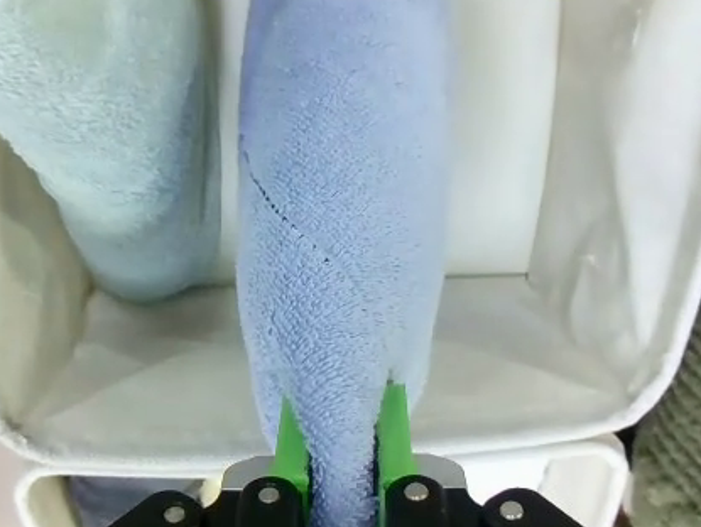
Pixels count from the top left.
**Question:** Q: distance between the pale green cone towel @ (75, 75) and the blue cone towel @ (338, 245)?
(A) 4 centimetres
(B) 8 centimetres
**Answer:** B

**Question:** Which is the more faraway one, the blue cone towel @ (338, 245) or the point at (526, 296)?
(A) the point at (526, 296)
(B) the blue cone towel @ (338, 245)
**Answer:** A

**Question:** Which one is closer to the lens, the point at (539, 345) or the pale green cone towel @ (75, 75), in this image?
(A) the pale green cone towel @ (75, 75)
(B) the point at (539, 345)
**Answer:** A

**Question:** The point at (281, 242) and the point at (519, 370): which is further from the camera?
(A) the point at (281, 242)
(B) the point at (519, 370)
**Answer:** B

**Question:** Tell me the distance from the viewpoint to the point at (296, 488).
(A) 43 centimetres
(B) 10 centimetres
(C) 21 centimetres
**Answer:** B

